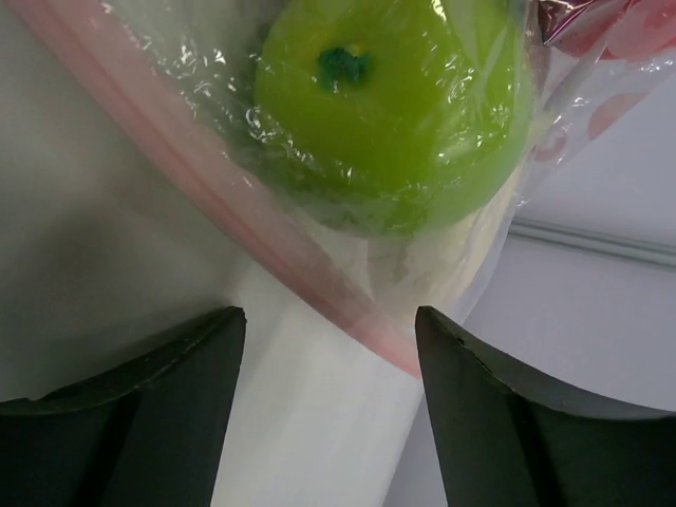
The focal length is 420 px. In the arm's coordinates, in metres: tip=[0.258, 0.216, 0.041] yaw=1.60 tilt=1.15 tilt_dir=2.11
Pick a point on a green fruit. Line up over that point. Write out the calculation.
Green fruit: pixel (391, 106)
Spot straight below the gripper: (262, 295)
Error right in the picture ≈ -0.016 m (measured parallel to the ground, though from here the point appears right of the landing spot)
Error up in the picture ≈ 0.072 m
Picture right, in the arm's axes = (cos(yaw), sin(yaw)) = (cos(1.60), sin(1.60)) = (-0.029, 1.000)
Picture up, in the arm's axes = (-sin(yaw), cos(yaw)) = (-1.000, -0.029)
Move = error right * picture right + error up * picture up = -0.016 * (-0.029, 1.000) + 0.072 * (-1.000, -0.029) = (-0.072, -0.018) m
Goal = tip + move = (0.258, 0.216) + (-0.072, -0.018) = (0.186, 0.198) m
Distance to move = sqrt((-0.072)^2 + (-0.018)^2) = 0.074 m
Lined up before moving (within 0.02 m)? 0.074 >= 0.02, so no
